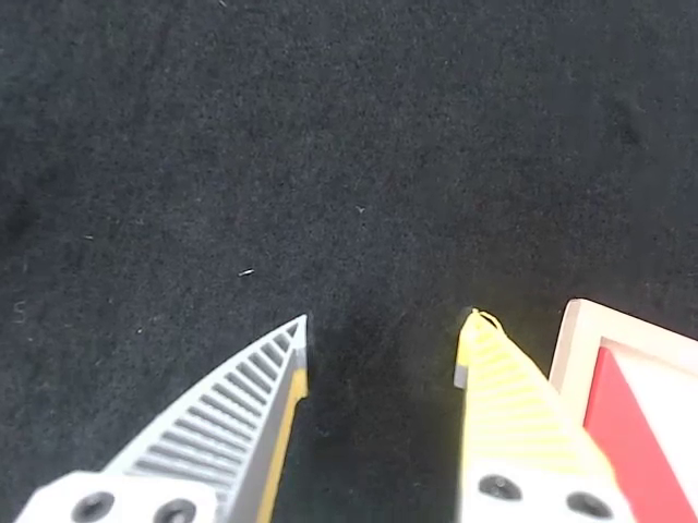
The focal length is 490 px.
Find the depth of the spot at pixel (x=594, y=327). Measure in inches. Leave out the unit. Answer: 6.5
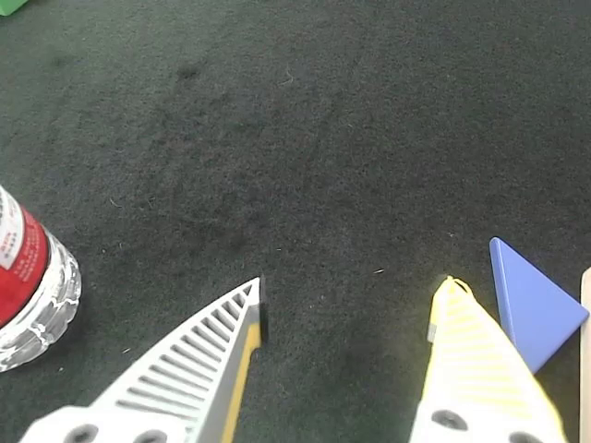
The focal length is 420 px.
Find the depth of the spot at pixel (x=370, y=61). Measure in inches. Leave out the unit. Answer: 10.8
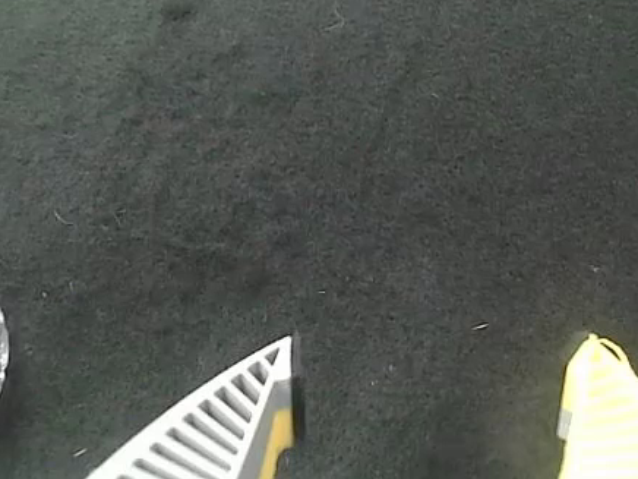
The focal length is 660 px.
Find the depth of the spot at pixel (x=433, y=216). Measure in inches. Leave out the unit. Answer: 8.3
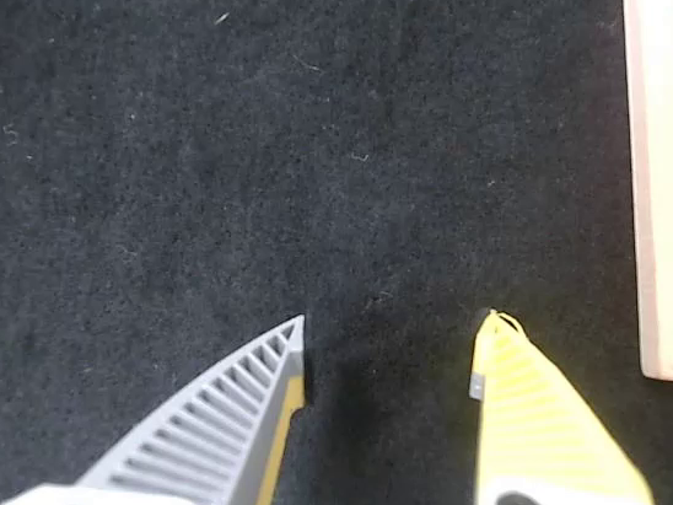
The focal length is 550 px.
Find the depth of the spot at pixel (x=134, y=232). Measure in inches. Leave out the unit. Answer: 5.6
